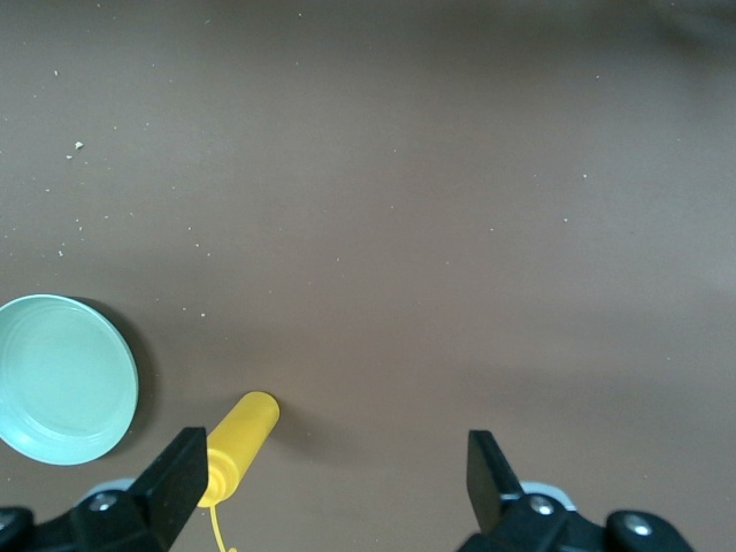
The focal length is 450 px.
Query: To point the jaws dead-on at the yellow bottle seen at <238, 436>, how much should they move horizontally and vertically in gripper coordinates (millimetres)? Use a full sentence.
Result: To line the gripper up with the yellow bottle seen at <238, 436> in its own frame, it should move 109 mm left and 113 mm down.
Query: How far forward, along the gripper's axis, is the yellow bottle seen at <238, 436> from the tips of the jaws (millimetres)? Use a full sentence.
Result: Along the gripper's pointing direction, the yellow bottle seen at <238, 436> lies ahead of the fingertips by 232 mm.
